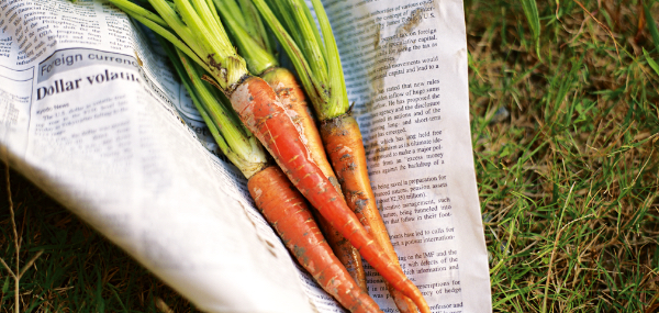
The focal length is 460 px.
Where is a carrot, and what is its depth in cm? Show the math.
Pixel: (319, 155)
Edges: (281, 67), (362, 289)
Apparent size = √((362 - 281)² + (289 - 67)²) = 236 px
Real size ≈ 12.0 cm
Distance = focal length × real size / apparent size = 460 × 12.0 / 236 = 23.4 cm
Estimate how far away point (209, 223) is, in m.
0.184
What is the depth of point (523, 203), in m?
0.246
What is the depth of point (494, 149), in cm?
26.5
